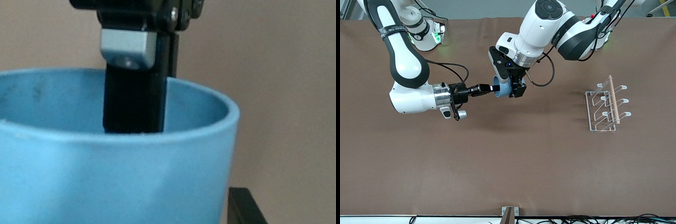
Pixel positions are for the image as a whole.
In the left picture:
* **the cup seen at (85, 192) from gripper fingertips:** 0.075 m
